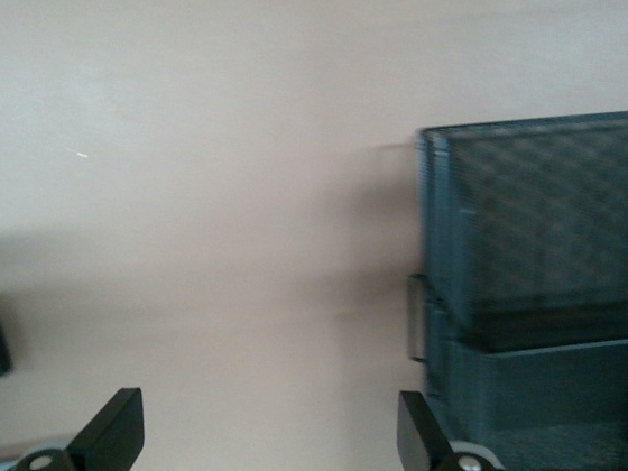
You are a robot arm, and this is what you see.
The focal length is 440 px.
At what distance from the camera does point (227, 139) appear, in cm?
about 38.3 cm

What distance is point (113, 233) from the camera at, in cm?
about 39.8 cm

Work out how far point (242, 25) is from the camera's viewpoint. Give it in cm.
about 36.3 cm

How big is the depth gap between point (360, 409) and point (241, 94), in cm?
about 7.5 cm

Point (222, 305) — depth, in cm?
about 41.8 cm

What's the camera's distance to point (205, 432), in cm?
about 44.9 cm

